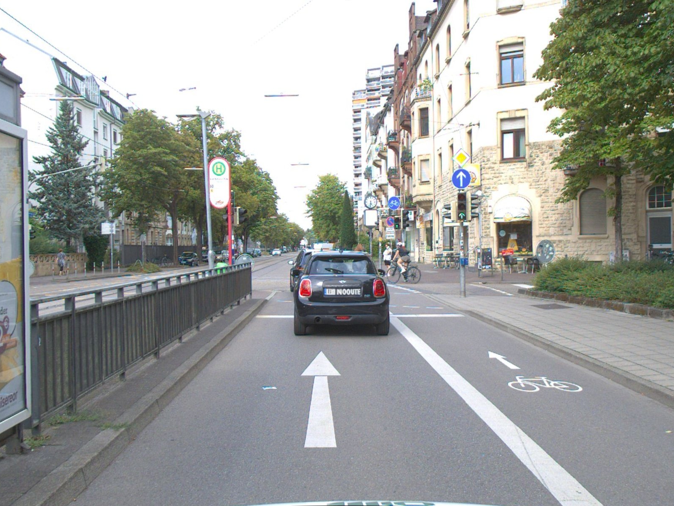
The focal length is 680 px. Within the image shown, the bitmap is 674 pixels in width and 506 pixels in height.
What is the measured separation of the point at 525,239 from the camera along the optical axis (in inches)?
1559

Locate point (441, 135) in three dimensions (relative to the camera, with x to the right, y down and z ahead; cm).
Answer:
(684, -732, 4450)

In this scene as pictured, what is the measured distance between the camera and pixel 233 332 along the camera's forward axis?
11511 mm

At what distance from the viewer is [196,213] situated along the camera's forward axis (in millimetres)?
77207

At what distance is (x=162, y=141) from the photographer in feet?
183

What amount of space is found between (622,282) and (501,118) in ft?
64.2

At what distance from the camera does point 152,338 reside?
8153 millimetres

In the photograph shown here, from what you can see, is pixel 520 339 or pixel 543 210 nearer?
pixel 520 339

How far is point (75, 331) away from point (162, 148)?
165 ft

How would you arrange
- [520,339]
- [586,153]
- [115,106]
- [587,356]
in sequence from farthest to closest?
[115,106] > [586,153] > [520,339] > [587,356]

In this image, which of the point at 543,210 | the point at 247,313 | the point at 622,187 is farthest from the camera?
the point at 543,210

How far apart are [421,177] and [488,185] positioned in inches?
587

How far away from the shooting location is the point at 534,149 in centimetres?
3224

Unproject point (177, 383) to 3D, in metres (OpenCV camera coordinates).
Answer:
(-1.64, 1.28, 7.05)

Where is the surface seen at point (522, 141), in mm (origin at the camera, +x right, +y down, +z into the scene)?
(9043, -5196, 32982)

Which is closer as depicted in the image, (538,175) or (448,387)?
(448,387)

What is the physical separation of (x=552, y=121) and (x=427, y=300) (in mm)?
11851

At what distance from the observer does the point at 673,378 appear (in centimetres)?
734

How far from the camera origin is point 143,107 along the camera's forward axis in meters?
53.8

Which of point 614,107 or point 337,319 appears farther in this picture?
point 614,107

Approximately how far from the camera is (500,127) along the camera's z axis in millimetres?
32998

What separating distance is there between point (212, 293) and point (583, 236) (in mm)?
22581

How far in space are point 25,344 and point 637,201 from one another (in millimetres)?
29591
